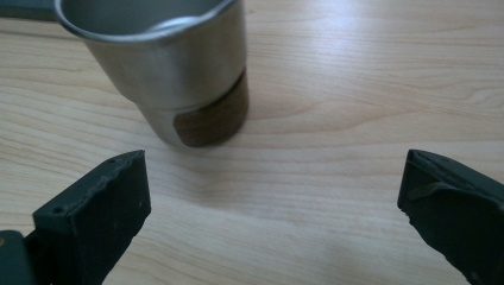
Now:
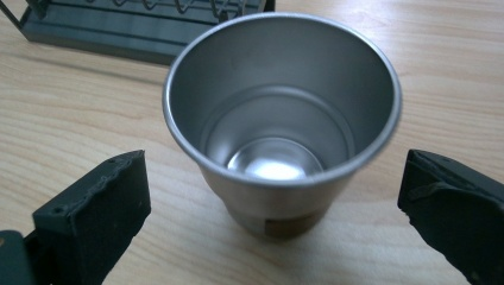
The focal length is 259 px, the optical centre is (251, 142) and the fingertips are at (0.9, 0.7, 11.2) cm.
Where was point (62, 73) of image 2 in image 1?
[4, 39]
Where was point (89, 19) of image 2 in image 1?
out of view
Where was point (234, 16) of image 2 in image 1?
out of view
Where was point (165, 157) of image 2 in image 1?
[103, 99]
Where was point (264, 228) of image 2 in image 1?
[177, 132]
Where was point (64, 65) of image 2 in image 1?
[6, 32]
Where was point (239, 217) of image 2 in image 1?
[160, 128]
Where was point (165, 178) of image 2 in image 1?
[102, 116]
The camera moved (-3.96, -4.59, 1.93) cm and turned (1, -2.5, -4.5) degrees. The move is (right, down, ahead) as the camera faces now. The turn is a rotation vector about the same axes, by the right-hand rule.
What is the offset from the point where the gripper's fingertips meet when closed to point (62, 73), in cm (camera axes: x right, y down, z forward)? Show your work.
In image 1: (4, 39)
Lens distortion: small
Corrected for the turn = (4, 39) rotated by (-1, 2.5, 4.5) degrees = (34, 30)
Shift in y = 30 - 73 = -43 px
Pixels from centre = 30 - 142 = -112 px
Depth = (focal length × move down - pixels from centre × move ahead) / shift = (259 × (-4.59) - (-112) × 1.93) / (-43) = (-1188.81 - (-216.16)) / (-43) = -972.65 / (-43) = 22.6 cm
Right of the camera = (x - centre x) × depth / focal length = (62 - 251) × 22.6 / 259 = -16.5 cm
Down from the camera = (y - centre y) × depth / focal length = (73 - 142) × 22.6 / 259 = -6.0 cm
From the fingertips = (right, down, depth) - fingertips = (-16.5, -6.0, 22.6) - (0.9, 0.7, 11.2) = (-17.4, -6.7, 11.4) cm
Is that point where the fingertips would close? no
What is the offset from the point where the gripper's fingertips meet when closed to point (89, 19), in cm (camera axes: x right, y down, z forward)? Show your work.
In image 1: out of view, so can't triangulate
Depth by eye ≈ 23.3 cm
Right of the camera ≈ -14.7 cm
Down from the camera ≈ -11.2 cm
From the fingertips = (right, down, depth) - fingertips = (-14.7, -11.2, 23.3) - (0.9, 0.7, 11.2) = (-15.6, -11.9, 12.1) cm
Is that point where the fingertips would close? no
